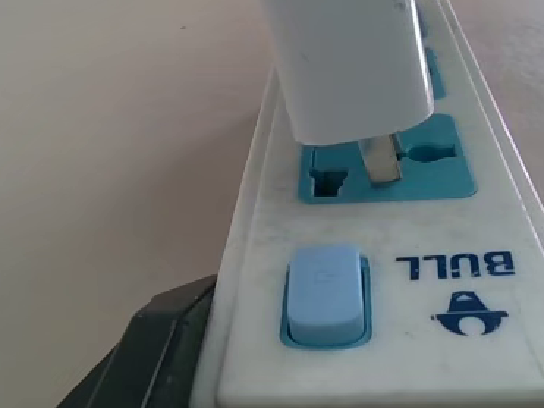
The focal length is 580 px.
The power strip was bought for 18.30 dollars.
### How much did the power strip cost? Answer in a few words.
18.30 dollars

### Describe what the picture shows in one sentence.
A white power strip with blue sockets and a light blue switch lies on a pale surface, with a white object with a metal prong held over one of the sockets.

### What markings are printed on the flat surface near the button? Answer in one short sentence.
The word BULL and a bull's head logo are printed there in dark blue, appearing upside down.

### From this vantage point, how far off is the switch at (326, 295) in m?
0.082m

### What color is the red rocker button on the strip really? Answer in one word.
Blue

